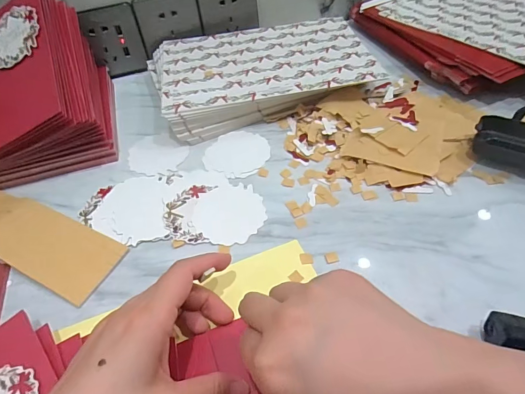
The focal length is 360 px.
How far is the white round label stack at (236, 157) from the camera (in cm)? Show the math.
Endpoints: (203, 155), (270, 155)
Real span: about 7.5 cm
Apparent span = 270 - 203 = 67 px
Depth = focal length * real span / apparent span = 360 * 7.5 / 67 = 40.3 cm
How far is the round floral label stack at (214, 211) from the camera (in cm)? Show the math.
Endpoints: (162, 215), (267, 216)
Real span: about 10.0 cm
Apparent span = sqrt((267 - 162)^2 + (216 - 215)^2) = 105 px
Depth = focal length * real span / apparent span = 360 * 10.0 / 105 = 34.3 cm
